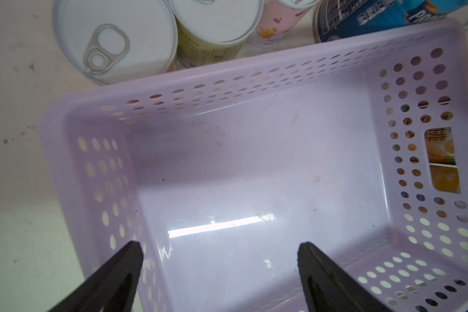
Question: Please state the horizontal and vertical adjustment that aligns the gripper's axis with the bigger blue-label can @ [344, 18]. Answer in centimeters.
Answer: right by 13.2 cm / up by 12.4 cm

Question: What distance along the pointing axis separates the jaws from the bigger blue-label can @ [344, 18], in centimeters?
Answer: about 16.2 cm

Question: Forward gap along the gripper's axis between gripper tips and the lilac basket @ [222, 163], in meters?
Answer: about 0.105 m

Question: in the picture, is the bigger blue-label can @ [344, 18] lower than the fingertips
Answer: no

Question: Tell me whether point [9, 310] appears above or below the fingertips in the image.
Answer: below

